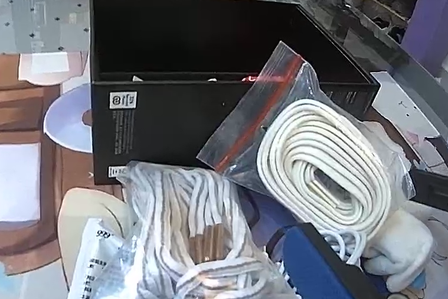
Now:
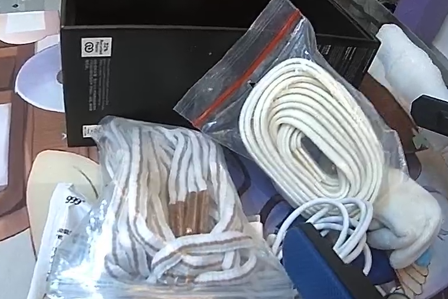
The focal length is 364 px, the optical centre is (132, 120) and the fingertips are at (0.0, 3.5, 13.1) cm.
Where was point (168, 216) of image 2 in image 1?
[189, 247]
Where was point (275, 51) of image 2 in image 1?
[283, 96]
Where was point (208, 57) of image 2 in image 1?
[223, 107]
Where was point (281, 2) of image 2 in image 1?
[284, 52]
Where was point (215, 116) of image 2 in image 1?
[235, 160]
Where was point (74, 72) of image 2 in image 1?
[102, 121]
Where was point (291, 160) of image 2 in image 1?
[307, 191]
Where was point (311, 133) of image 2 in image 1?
[323, 166]
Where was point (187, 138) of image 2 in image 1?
[204, 178]
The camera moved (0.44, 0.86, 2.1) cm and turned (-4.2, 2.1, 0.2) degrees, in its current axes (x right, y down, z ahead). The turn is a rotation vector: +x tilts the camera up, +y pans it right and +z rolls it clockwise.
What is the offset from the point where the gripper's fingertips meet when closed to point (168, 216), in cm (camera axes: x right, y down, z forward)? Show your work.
In image 1: (189, 247)
Lens distortion: small
Without the rotation = (189, 247) rotated by (4.2, -2.1, -0.2) degrees = (175, 217)
Disparity in x = 175 - 168 = 7 px, too small to triangulate
Estimated depth ≈ 11.8 cm
Right of the camera = (x - centre x) * depth / focal length = (168 - 132) * 11.8 / 364 = 1.2 cm
Down from the camera = (y - centre y) * depth / focal length = (216 - 120) * 11.8 / 364 = 3.1 cm
From the fingertips = (right, down, depth) - fingertips = (1.2, 3.1, 11.8) - (0.0, 3.5, 13.1) = (1.2, -0.4, -1.3) cm
If I closed now, would that point be between the fingertips? yes
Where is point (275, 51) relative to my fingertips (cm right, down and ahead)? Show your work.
In image 1: (283, 96)
Lens distortion: too large to triangulate
Estimated depth ≈ 15.5 cm
Right of the camera ≈ 6.5 cm
Down from the camera ≈ -3.2 cm
From the fingertips = (right, down, depth) - fingertips = (6.5, -3.2, 15.5) - (0.0, 3.5, 13.1) = (6.5, -6.7, 2.4) cm
If I closed now, would that point be between the fingertips? no
